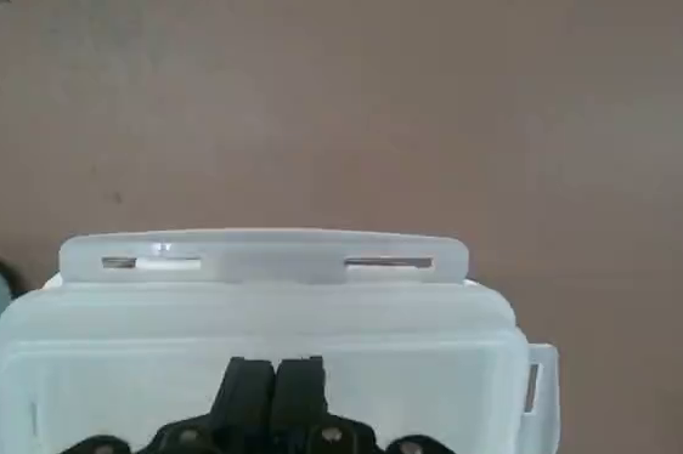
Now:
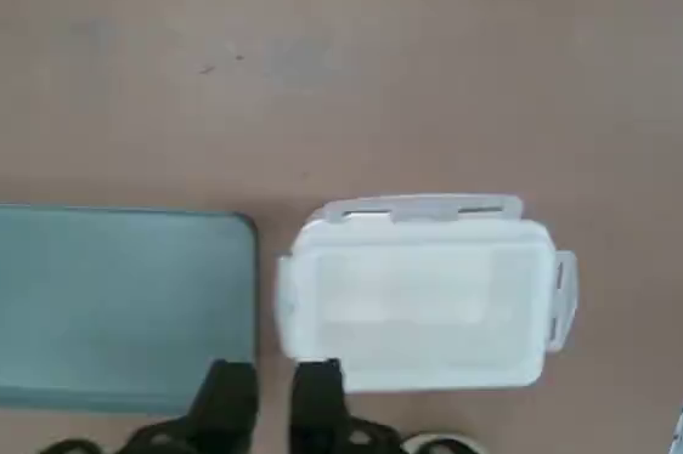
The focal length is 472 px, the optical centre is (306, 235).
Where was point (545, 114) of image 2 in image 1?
[493, 128]
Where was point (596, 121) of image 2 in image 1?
[566, 144]
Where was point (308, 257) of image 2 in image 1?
[29, 351]
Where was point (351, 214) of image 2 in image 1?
[135, 262]
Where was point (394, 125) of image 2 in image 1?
[262, 129]
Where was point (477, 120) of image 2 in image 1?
[392, 130]
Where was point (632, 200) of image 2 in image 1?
[619, 265]
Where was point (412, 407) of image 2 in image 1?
out of view
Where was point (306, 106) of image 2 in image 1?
[118, 87]
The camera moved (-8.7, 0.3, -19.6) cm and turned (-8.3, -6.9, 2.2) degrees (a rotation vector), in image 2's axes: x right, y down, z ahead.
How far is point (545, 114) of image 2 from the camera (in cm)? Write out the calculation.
Match in image 1: (493, 128)
Lens distortion: small
With the camera's turn undone = (493, 128) rotated by (8.3, 6.9, -2.2) degrees = (567, 35)
Disparity in y = 35 − 114 = -79 px
Pixels from centre = 35 − 235 = -200 px
Depth = (focal length × move down − pixels from centre × move ahead) ÷ disparity = (472 × 0.3 − (-200) × (-19.6)) ÷ (-79) = (141.6 − 3920) ÷ (-79) = -3778.4 ÷ (-79) = 47.8 cm
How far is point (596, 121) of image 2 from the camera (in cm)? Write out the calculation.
Match in image 1: (566, 144)
Lens distortion: small
With the camera's turn undone = (566, 144) rotated by (8.3, 6.9, -2.2) degrees = (654, 47)
Disparity in y = 47 − 121 = -74 px
Pixels from centre = 47 − 235 = -188 px
Depth = (focal length × move down − pixels from centre × move ahead) ÷ disparity = (472 × 0.3 − (-188) × (-19.6)) ÷ (-74) = (141.6 − 3684.8) ÷ (-74) = -3543.2 ÷ (-74) = 47.9 cm
